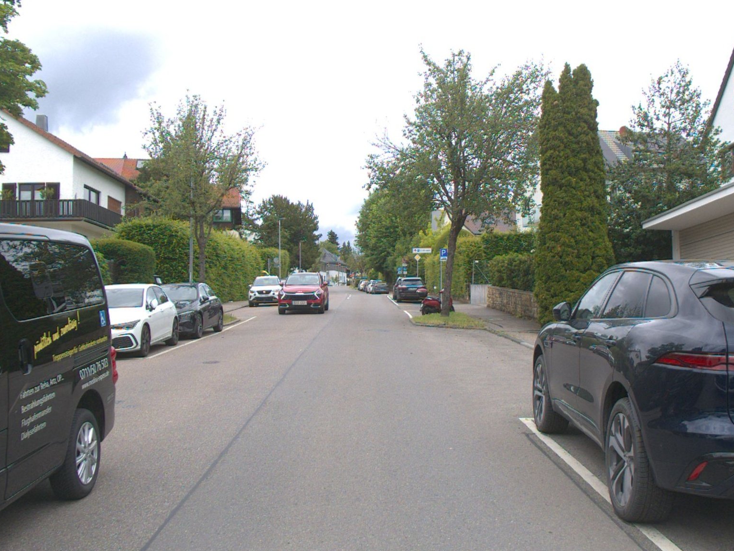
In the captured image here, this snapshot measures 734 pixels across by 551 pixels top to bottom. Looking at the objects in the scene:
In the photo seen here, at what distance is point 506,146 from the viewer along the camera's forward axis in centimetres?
2674

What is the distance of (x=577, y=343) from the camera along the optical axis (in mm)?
6702

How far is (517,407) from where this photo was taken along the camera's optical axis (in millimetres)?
9364

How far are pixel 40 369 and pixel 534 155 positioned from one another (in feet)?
71.6

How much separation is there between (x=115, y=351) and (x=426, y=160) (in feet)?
70.3

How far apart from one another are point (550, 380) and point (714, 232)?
15276 millimetres

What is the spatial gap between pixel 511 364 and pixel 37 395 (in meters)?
10.8

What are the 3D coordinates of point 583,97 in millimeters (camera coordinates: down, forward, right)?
(-5083, 23016, 6496)

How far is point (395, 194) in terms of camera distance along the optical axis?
27118 mm

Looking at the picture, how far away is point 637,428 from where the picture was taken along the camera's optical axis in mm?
4959

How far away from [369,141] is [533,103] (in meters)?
5.92

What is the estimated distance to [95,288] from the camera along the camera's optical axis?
5784 millimetres

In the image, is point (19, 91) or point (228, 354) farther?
point (19, 91)

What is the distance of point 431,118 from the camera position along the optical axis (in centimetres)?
2628

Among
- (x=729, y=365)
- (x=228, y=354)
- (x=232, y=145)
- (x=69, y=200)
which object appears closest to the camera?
(x=729, y=365)

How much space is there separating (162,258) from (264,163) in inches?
495

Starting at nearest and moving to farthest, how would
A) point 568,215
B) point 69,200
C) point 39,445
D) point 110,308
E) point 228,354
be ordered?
point 39,445
point 110,308
point 228,354
point 568,215
point 69,200

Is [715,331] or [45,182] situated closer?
[715,331]

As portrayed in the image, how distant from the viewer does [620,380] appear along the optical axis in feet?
16.9

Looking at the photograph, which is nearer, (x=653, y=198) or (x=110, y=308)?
(x=110, y=308)

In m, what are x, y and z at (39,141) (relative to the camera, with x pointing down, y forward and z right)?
(-7.17, 43.63, -18.37)

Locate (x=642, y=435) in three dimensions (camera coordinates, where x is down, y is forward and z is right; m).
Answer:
(0.95, 4.79, 1.71)

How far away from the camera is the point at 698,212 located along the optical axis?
1967 cm
